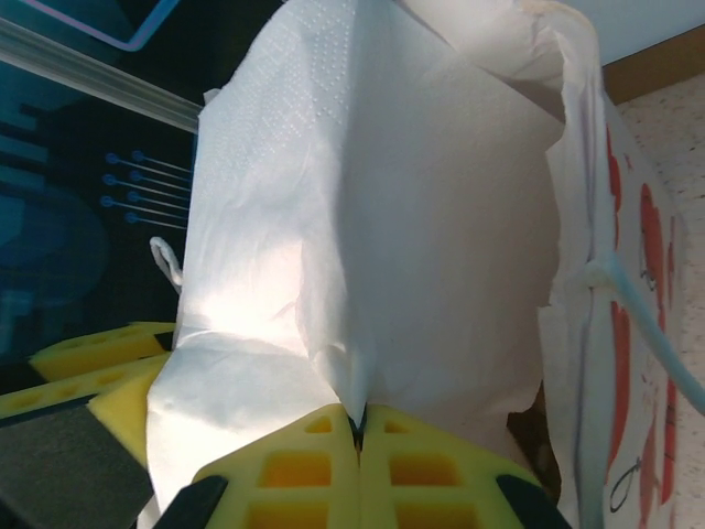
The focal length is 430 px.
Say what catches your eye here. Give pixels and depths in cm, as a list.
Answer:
- white napkin (375, 220): 10.1 cm

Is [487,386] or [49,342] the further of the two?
[49,342]

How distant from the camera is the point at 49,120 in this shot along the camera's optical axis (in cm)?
64.1

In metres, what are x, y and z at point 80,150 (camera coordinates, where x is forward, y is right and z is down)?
(0.667, -0.427, -0.185)

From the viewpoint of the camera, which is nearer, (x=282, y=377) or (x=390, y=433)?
(x=390, y=433)

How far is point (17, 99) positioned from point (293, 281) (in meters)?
0.741

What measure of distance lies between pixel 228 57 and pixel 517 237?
2.235 ft

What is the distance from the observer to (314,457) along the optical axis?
7.0 cm

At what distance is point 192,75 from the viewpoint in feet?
2.345

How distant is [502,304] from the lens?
0.407 feet

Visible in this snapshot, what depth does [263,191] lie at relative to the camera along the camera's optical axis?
110mm

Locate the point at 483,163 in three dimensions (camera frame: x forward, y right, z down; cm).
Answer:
(11.9, 3.6, -2.9)

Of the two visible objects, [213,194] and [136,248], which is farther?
[136,248]

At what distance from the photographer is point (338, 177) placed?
95 millimetres

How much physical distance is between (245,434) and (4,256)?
65.0 cm

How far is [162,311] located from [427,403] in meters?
0.707

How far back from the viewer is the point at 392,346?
0.102 meters

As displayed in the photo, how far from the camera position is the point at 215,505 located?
0.186 ft
